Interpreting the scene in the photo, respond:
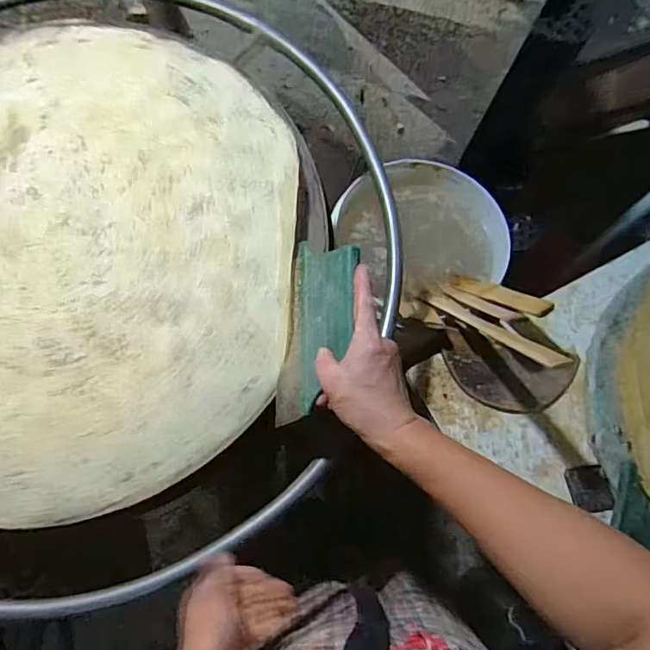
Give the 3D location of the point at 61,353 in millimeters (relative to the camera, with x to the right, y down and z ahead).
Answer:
(-291, 31, 524)

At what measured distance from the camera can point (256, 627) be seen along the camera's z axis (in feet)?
1.589

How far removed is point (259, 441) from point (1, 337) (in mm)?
826

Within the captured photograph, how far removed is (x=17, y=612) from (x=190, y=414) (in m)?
0.259

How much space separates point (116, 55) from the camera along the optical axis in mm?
655

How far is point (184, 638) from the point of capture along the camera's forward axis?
0.421 m

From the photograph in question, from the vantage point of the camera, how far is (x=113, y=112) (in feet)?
2.045

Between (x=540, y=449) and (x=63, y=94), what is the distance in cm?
80.5

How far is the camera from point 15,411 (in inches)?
19.76

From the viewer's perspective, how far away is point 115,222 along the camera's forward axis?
1.888 ft

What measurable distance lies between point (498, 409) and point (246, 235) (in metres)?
0.444

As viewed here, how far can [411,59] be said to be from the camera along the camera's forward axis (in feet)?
2.797

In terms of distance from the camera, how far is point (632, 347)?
0.782 meters

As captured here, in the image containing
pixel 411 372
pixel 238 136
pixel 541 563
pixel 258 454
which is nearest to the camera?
pixel 541 563

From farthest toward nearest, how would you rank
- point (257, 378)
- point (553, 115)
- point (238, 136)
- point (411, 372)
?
point (553, 115)
point (411, 372)
point (238, 136)
point (257, 378)

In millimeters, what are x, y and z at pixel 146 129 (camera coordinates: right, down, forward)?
(-225, -244, 617)

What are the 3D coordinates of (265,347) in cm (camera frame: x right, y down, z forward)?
(-6.7, 2.6, 54.6)

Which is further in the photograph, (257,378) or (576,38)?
(576,38)

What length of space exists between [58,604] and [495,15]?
36.85 inches

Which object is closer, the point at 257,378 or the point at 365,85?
the point at 257,378

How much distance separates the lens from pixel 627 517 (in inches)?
27.01

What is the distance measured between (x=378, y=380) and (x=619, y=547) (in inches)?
7.67

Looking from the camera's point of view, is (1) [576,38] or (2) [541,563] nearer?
(2) [541,563]
